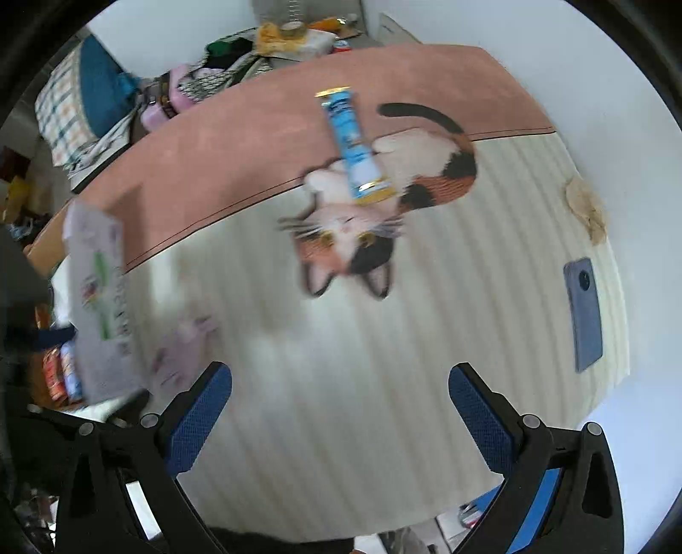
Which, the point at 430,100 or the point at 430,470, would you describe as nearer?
the point at 430,470

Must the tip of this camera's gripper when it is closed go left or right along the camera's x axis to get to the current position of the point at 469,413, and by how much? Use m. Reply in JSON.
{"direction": "right", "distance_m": 0.050}

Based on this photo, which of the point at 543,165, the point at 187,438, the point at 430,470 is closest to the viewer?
the point at 187,438

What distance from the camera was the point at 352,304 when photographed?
0.263 metres

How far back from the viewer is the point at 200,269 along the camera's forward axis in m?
0.272

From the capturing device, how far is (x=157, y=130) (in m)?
0.301

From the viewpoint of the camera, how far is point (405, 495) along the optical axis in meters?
0.236

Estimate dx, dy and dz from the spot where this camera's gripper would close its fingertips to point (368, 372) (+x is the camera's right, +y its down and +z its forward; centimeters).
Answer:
(2.9, 4.8, 12.6)

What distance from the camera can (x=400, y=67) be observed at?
29.5 cm

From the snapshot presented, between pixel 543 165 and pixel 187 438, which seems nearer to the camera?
pixel 187 438

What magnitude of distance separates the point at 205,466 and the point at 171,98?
1015mm

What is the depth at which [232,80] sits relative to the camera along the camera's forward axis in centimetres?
64.1

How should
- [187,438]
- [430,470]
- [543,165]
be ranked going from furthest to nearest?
[543,165]
[430,470]
[187,438]

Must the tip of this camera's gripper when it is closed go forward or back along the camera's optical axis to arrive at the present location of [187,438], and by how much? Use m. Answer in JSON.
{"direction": "back", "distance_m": 0.062}

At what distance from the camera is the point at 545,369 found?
0.243 m

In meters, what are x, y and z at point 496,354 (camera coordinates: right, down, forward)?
(0.177, 0.073, 0.250)

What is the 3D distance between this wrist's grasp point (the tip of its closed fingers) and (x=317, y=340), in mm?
135

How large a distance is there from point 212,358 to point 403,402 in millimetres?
212

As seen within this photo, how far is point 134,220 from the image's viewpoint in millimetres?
284

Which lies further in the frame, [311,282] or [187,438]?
[311,282]

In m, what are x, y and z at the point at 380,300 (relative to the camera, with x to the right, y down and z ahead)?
(0.042, 0.012, 0.263)

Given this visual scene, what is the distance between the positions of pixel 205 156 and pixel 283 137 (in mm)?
110

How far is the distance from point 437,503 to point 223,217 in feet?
1.455

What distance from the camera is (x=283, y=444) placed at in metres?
0.250

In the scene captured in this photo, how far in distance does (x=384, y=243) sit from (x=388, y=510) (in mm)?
323

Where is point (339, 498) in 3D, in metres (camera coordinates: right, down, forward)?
(0.001, 0.249, 0.240)
